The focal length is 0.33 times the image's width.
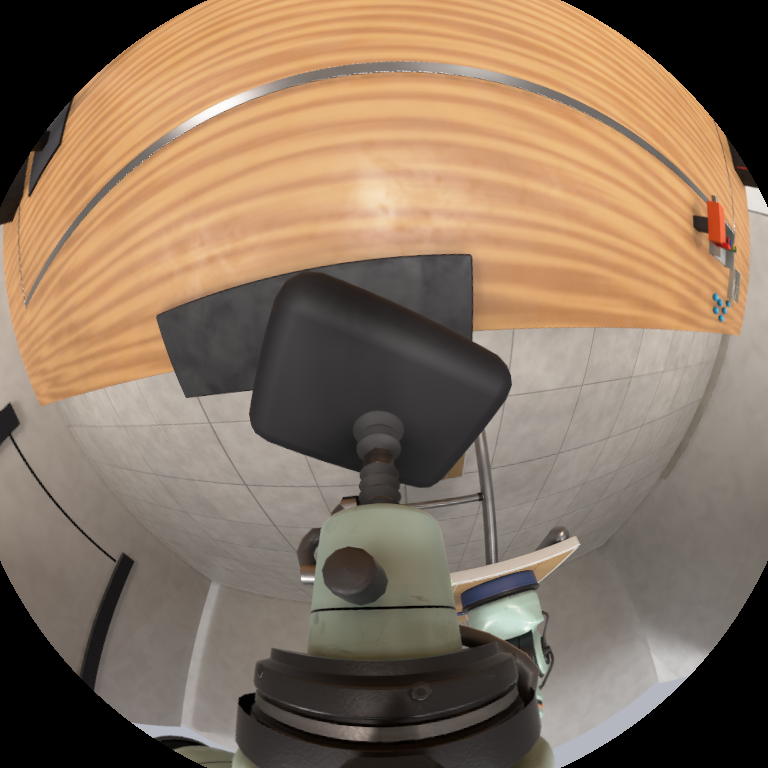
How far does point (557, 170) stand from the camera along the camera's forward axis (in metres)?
0.206

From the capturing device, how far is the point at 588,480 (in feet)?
6.047

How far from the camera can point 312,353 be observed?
103 millimetres

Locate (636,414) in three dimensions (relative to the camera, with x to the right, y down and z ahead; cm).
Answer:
(226.1, 27.3, 146.9)

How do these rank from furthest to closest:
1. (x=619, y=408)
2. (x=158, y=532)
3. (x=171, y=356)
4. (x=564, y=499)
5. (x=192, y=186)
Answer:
1. (x=158, y=532)
2. (x=564, y=499)
3. (x=619, y=408)
4. (x=171, y=356)
5. (x=192, y=186)

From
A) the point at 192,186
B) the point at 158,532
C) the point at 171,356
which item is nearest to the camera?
the point at 192,186

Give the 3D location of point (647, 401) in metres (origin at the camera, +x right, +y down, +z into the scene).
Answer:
(2.374, 0.158, 1.409)

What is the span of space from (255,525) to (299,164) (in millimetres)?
2631

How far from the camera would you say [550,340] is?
1151mm

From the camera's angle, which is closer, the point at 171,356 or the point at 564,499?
the point at 171,356

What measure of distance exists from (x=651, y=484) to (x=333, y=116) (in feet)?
17.708

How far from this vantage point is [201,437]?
141.9 cm

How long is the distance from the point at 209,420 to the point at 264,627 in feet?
16.192

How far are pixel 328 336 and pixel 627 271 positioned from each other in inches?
20.08

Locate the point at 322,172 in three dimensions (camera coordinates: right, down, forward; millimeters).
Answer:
(-73, -251, 223)

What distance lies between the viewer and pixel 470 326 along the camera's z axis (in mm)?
301

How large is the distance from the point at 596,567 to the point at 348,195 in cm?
674.7

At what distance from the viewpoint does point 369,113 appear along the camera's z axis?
18.3cm

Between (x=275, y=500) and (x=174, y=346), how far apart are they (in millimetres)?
1809

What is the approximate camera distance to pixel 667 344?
114.2 cm

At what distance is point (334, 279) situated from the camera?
10.2 centimetres

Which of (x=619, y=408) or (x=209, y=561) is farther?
(x=209, y=561)

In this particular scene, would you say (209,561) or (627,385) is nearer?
(627,385)
